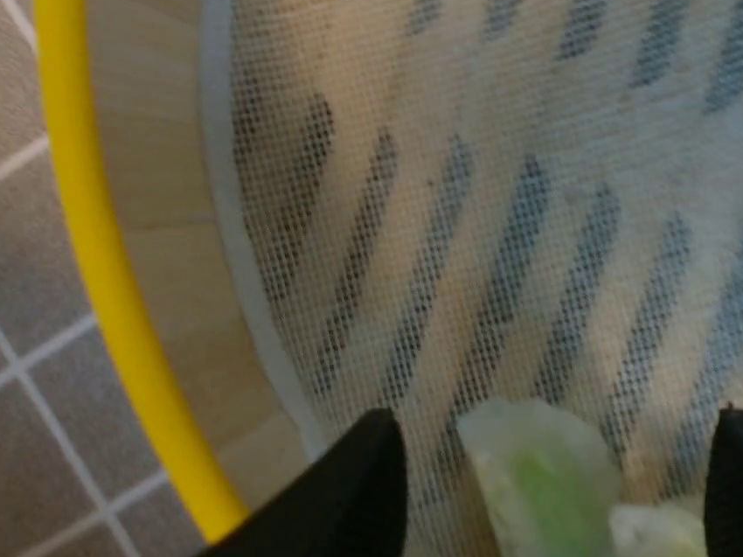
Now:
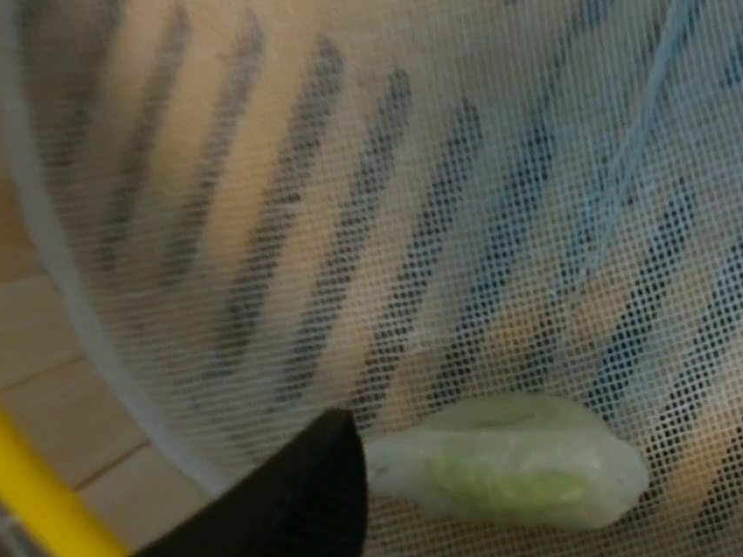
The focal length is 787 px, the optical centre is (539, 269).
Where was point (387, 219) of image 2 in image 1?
[602, 335]
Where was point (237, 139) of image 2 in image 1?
[449, 260]
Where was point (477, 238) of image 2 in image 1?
[696, 351]
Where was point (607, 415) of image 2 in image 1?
out of view
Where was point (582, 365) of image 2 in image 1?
out of view
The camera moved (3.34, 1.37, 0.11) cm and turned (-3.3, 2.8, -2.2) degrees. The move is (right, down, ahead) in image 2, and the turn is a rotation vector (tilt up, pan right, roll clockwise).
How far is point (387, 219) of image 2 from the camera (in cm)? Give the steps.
Same point in image 1: (602, 335)
Lens distortion: small
With the camera's turn undone = (602, 335) rotated by (3.3, -2.8, 2.2) degrees = (562, 291)
Parallax in x = 562 - 387 = 175 px
Pixels from centre = 562 - 539 = 23 px
Depth = (focal length * move right - pixels from centre * move ahead) / parallax = (787 * 3.34 - 23 * 0.11) / 175 = (2628.58 - 2.53) / 175 = 2626.05 / 175 = 15.0 cm
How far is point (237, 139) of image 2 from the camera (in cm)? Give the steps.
Same point in image 1: (449, 260)
Lens distortion: small
With the camera's turn undone = (449, 260) rotated by (3.3, -2.8, 2.2) degrees = (411, 210)
Parallax in x = 411 - 237 = 174 px
Pixels from centre = 411 - 539 = -128 px
Depth = (focal length * move right - pixels from centre * move ahead) / parallax = (787 * 3.34 - (-128) * 0.11) / 174 = (2628.58 - (-14.08)) / 174 = 2642.66 / 174 = 15.2 cm
